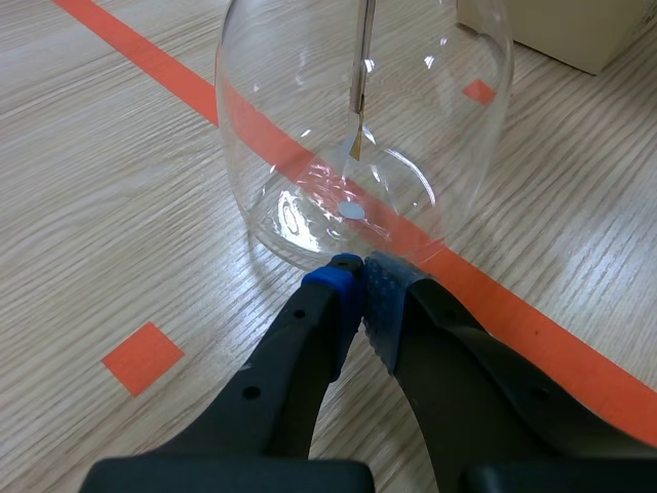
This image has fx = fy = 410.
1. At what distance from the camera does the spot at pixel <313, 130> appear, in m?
0.201 m.
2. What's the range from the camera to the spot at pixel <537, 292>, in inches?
5.8 in.
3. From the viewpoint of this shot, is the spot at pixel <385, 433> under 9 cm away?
No.
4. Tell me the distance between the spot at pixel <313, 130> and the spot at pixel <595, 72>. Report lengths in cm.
16.4 cm.
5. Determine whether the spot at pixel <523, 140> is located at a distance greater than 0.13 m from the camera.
Yes.
